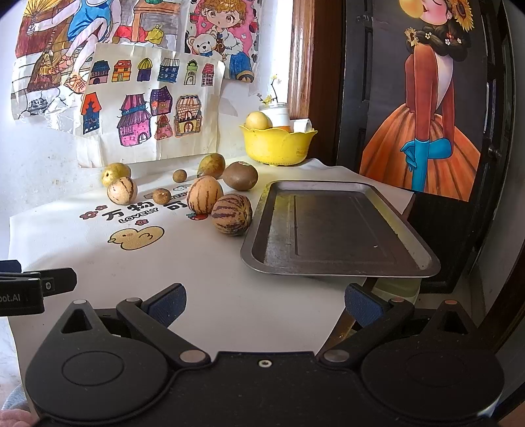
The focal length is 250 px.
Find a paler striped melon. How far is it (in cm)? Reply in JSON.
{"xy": [204, 194], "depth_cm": 31.7}
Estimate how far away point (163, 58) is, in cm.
41.1
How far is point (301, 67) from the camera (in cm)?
61.7
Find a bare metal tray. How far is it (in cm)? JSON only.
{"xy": [328, 266], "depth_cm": 22.5}
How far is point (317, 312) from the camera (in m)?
0.18
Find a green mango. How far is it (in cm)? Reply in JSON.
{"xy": [212, 165], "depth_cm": 46.9}
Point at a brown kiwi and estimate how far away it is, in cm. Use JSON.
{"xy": [240, 176], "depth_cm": 41.7}
